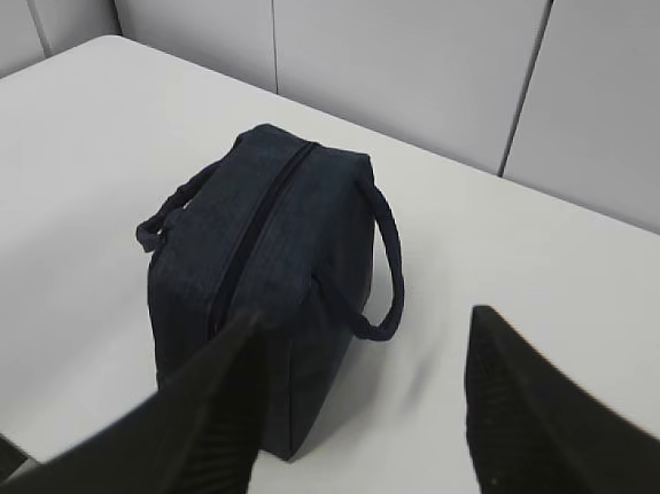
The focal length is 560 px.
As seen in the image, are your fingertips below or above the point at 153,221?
The fingertips appear below the point at 153,221 in the image.
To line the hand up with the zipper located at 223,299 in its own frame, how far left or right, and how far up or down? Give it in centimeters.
The sideways and vertical offset from the gripper's axis to the zipper located at 223,299 is 8.8 cm left and 12.0 cm down.
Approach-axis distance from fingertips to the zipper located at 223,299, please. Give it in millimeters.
Around 216 mm forward.
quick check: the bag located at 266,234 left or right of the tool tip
The answer is left.
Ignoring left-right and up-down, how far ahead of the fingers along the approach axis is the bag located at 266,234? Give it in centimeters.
It's 25.1 cm.
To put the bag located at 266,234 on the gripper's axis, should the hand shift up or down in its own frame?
In the gripper frame, the vertical direction toward the bag located at 266,234 is down.
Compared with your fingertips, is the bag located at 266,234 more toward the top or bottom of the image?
The bag located at 266,234 is closer to the top edge than the fingertips.
